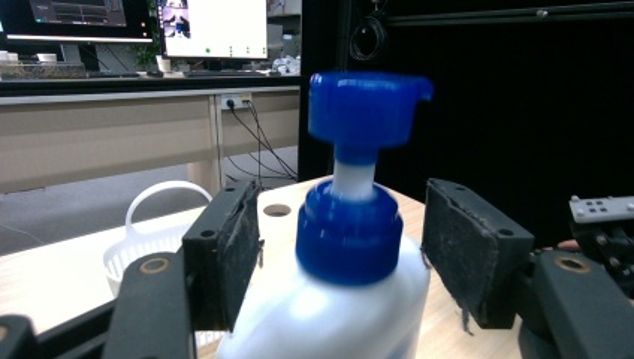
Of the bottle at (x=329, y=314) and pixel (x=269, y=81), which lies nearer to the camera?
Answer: The bottle at (x=329, y=314).
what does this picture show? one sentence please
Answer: a robot gripper's dark fingers are on either side of a white pump bottle with a blue top, in a room with a desk and monitors behind.
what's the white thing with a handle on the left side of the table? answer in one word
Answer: basket
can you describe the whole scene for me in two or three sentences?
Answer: a white bottle with a blue pump top sits between two dark gripper fingers, above a light wooden table. a white plastic basket with a handle is on the table to the left. in the background there's a long desk with two monitors and some cables hanging down, next to a large black area on the right.
